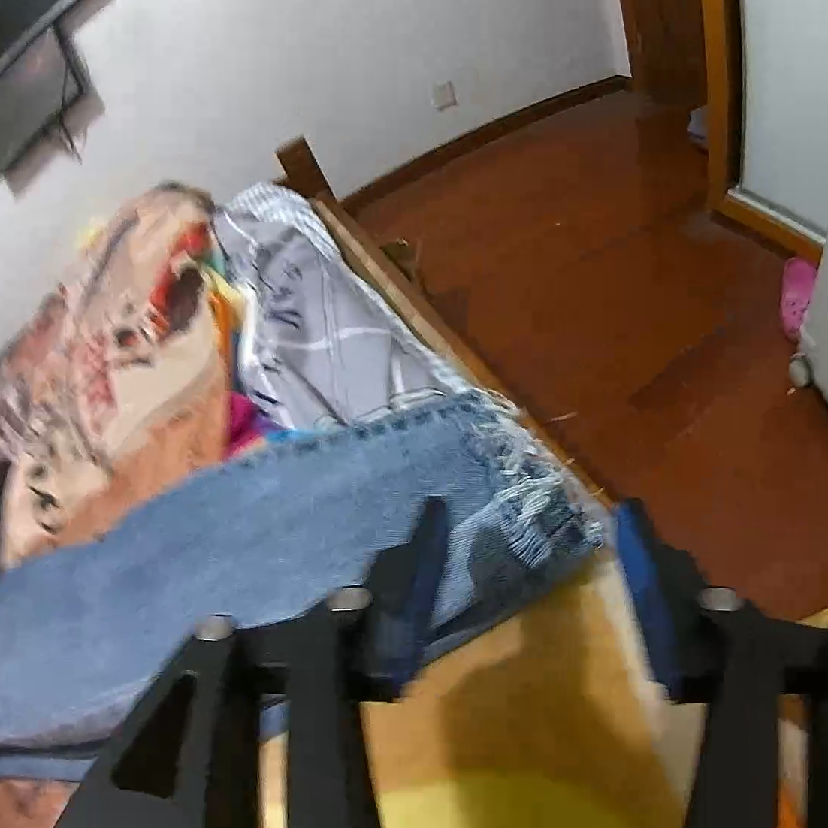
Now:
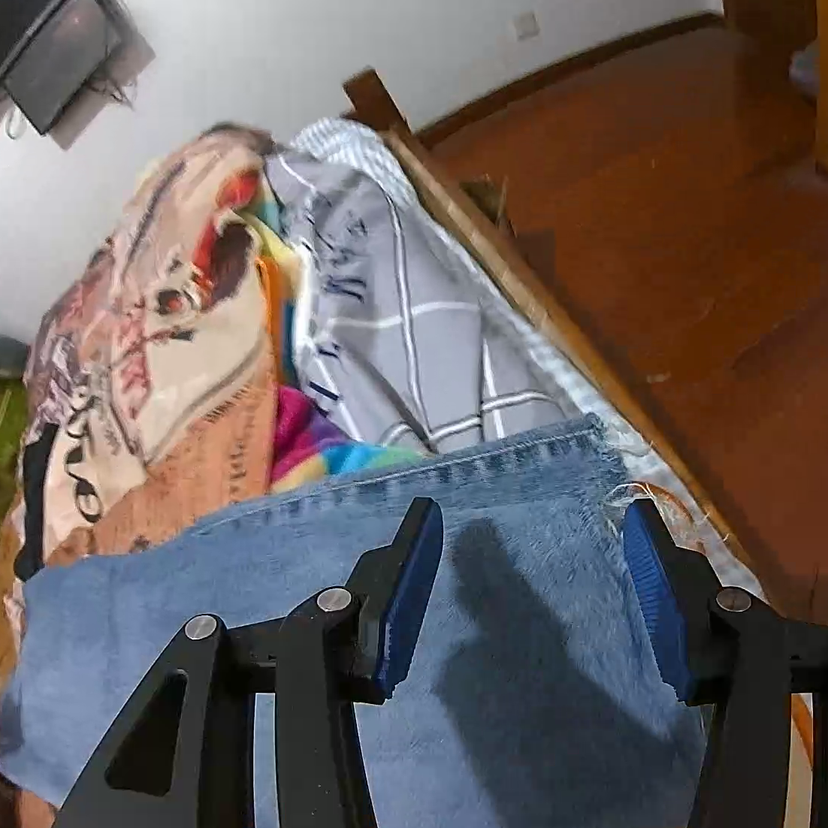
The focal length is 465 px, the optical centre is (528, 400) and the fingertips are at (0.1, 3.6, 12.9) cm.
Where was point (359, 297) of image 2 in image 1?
[295, 325]
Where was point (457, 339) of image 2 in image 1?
[373, 354]
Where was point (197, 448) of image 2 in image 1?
[157, 449]
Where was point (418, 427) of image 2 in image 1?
[342, 420]
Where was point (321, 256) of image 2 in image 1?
[263, 294]
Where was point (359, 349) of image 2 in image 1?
[295, 365]
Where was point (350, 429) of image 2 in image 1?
[287, 425]
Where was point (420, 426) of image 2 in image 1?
[343, 420]
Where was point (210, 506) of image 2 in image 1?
[172, 479]
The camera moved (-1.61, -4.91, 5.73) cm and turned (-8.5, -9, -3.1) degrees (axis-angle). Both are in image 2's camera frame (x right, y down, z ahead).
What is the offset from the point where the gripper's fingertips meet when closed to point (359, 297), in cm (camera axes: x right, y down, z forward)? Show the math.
In image 1: (295, 325)
Lens distortion: too large to triangulate
Estimated depth: about 27.0 cm
Right of the camera: about -10.5 cm
Down from the camera: about -6.4 cm
From the fingertips = (right, down, depth) - fingertips = (-10.5, -6.4, 27.0) - (0.1, 3.6, 12.9) = (-10.6, -10.0, 14.1) cm
Is that point where the fingertips would close? no
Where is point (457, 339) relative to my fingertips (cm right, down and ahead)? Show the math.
In image 1: (373, 354)
Lens distortion: small
Without the rotation = (373, 354) rotated by (8.5, 9, 3.1) degrees = (452, 279)
Parallax in y = 279 - 339 = -60 px
Pixels from centre = 279 - 400 = -121 px
Depth = (focal length * move down - pixels from centre * move ahead) / parallax = (465 * (-4.91) - (-121) * 5.73) / (-60) = (-2283.15 - (-693.33)) / (-60) = -1589.82 / (-60) = 26.5 cm
Right of the camera = (x - centre x) * depth / focal length = (457 - 528) * 26.5 / 465 = -4.0 cm
Down from the camera = (y - centre y) * depth / focal length = (339 - 400) * 26.5 / 465 = -3.5 cm
From the fingertips = (right, down, depth) - fingertips = (-4.0, -3.5, 26.5) - (0.1, 3.6, 12.9) = (-4.1, -7.1, 13.6) cm
Is that point where the fingertips would close? no
